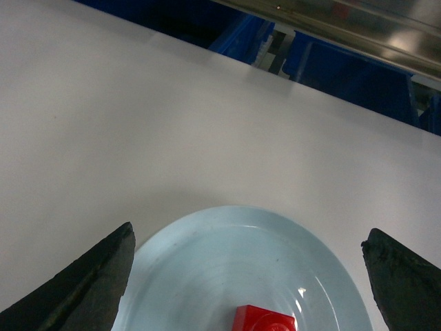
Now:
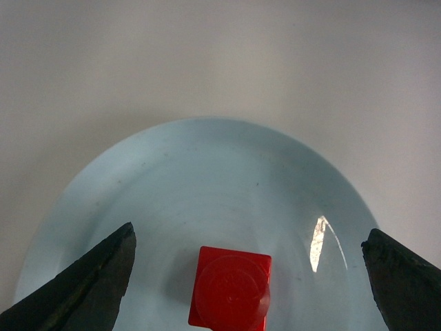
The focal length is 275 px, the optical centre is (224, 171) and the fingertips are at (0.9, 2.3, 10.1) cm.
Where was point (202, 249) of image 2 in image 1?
[248, 307]
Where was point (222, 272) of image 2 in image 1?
[269, 326]
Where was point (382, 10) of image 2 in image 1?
[370, 139]
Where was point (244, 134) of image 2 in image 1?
[273, 221]
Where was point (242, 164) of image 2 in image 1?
[267, 243]
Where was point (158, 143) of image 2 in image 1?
[209, 219]
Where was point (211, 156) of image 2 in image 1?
[246, 234]
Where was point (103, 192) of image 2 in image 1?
[162, 251]
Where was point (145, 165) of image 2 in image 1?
[195, 233]
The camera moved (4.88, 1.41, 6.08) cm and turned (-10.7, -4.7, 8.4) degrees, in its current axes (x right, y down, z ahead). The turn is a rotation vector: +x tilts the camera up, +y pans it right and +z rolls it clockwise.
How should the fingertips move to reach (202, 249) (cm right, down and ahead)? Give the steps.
In image 1: (248, 307)
Lens distortion: small
With the camera's turn undone = (248, 307) rotated by (10.7, 4.7, -8.4) degrees = (283, 243)
Parallax in x = 283 − 202 = 81 px
Pixels from centre = 283 − 224 = 59 px
Depth = (focal length × move right − pixels from centre × move ahead) / parallax = (275 × 4.88 − 59 × 6.08) / 81 = (1342 − 358.72) / 81 = 983.28 / 81 = 12.1 cm
Right of the camera = (x − centre x) × depth / focal length = (202 − 224) × 12.1 / 275 = -1.0 cm
Down from the camera = (y − centre y) × depth / focal length = (249 − 171) × 12.1 / 275 = 3.4 cm
Offset = (right, down, depth) − fingertips = (-1.0, 3.4, 12.1) − (0.9, 2.3, 10.1) = (-1.9, 1.1, 2.0) cm
Between the fingers? no
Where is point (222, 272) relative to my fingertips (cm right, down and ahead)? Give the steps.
In image 1: (269, 326)
Lens distortion: small
With the camera's turn undone = (269, 326) rotated by (10.7, 4.7, -8.4) degrees = (305, 257)
Parallax in x = 305 − 222 = 83 px
Pixels from centre = 305 − 224 = 81 px
Depth = (focal length × move right − pixels from centre × move ahead) / parallax = (275 × 4.88 − 81 × 6.08) / 83 = (1342 − 492.48) / 83 = 849.52 / 83 = 10.2 cm
Right of the camera = (x − centre x) × depth / focal length = (222 − 224) × 10.2 / 275 = -0.1 cm
Down from the camera = (y − centre y) × depth / focal length = (272 − 171) × 10.2 / 275 = 3.7 cm
Offset = (right, down, depth) − fingertips = (-0.1, 3.7, 10.2) − (0.9, 2.3, 10.1) = (-1.0, 1.4, 0.1) cm
Between the fingers? maybe
